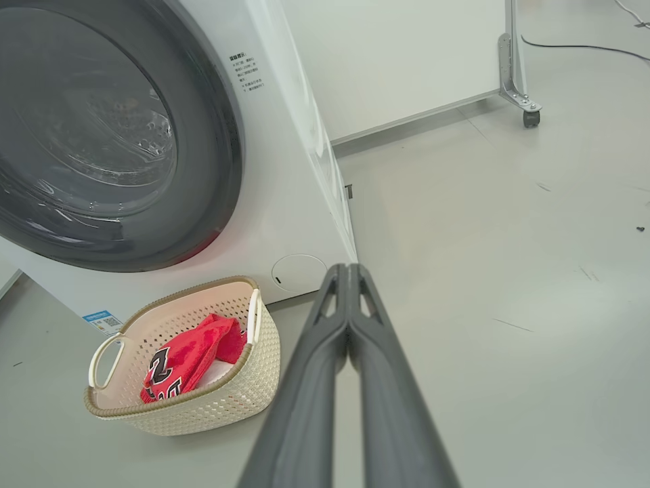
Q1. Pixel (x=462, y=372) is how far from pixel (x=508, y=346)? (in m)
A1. 0.083 m

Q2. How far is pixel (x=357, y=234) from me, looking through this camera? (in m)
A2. 0.833 m

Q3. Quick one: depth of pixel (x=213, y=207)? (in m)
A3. 0.503 m

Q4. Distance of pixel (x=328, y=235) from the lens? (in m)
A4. 0.601 m

